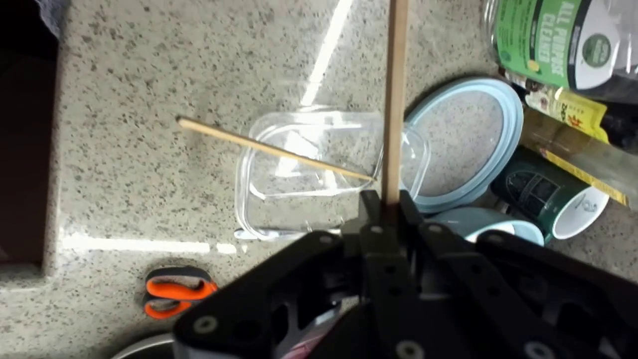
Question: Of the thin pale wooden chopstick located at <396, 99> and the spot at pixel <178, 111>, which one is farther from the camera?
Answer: The spot at pixel <178, 111>.

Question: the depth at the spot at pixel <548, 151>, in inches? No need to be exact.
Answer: 18 inches.

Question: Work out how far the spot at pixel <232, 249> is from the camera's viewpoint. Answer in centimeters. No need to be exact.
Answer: 43 centimeters.

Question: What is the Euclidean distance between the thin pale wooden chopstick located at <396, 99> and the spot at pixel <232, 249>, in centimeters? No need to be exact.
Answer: 33 centimeters.

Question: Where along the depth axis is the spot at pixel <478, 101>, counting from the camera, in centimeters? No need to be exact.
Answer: 43 centimeters.

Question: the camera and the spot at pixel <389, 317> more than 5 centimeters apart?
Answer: Yes.

